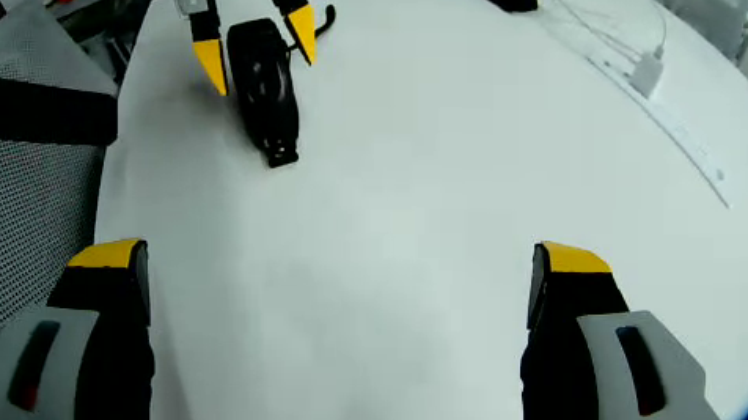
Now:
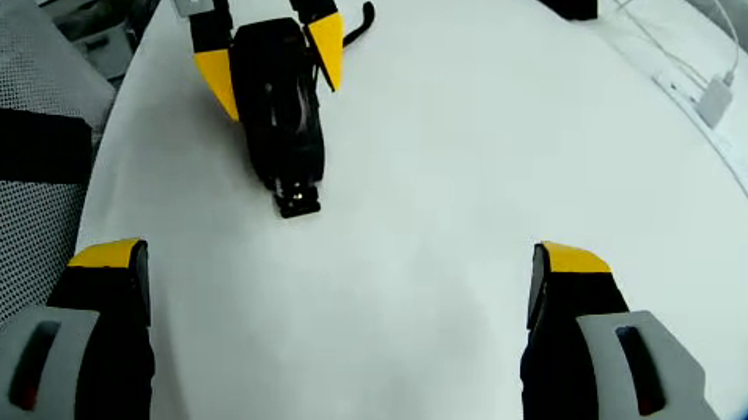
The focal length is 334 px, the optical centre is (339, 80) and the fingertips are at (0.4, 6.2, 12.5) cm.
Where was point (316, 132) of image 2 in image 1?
[292, 100]
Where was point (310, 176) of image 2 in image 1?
[289, 133]
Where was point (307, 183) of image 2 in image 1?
[288, 139]
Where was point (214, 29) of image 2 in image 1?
[208, 25]
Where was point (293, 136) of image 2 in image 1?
[275, 102]
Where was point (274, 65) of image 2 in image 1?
[263, 47]
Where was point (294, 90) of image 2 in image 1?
[276, 70]
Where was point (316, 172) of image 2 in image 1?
[293, 131]
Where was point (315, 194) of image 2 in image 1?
[294, 147]
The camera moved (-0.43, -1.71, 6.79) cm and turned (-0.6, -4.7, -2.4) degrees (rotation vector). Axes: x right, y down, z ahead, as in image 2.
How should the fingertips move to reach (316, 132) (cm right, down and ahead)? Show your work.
Same point in image 1: (292, 100)
Lens distortion: small
With the camera's turn undone = (292, 100) rotated by (0.6, 4.7, 2.4) degrees = (319, 95)
Disparity in y = 95 - 132 = -37 px
Pixels from centre = 95 - 80 = 15 px
Depth = (focal length * move down - pixels from centre * move ahead) / disparity = (334 * (-1.71) - 15 * 6.79) / (-37) = (-571.14 - 101.85) / (-37) = -672.99 / (-37) = 18.2 cm
Right of the camera = (x - centre x) * depth / focal length = (316 - 339) * 18.2 / 334 = -1.3 cm
Down from the camera = (y - centre y) * depth / focal length = (132 - 80) * 18.2 / 334 = 2.8 cm
From the fingertips = (right, down, depth) - fingertips = (-1.3, 2.8, 18.2) - (0.4, 6.2, 12.5) = (-1.7, -3.4, 5.7) cm
Would closing now pinch that exact spot? no
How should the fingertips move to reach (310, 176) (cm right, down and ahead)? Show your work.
Same point in image 1: (289, 133)
Lens distortion: small
With the camera's turn undone = (289, 133) rotated by (0.6, 4.7, 2.4) degrees = (315, 127)
Disparity in y = 127 - 176 = -49 px
Pixels from centre = 127 - 80 = 47 px
Depth = (focal length * move down - pixels from centre * move ahead) / disparity = (334 * (-1.71) - 47 * 6.79) / (-49) = (-571.14 - 319.13) / (-49) = -890.27 / (-49) = 18.2 cm
Right of the camera: about -1.7 cm
Down from the camera: about 5.4 cm
From the fingertips = (right, down, depth) - fingertips = (-1.7, 5.4, 18.2) - (0.4, 6.2, 12.5) = (-2.1, -0.8, 5.7) cm
Would closing now pinch that exact spot? no
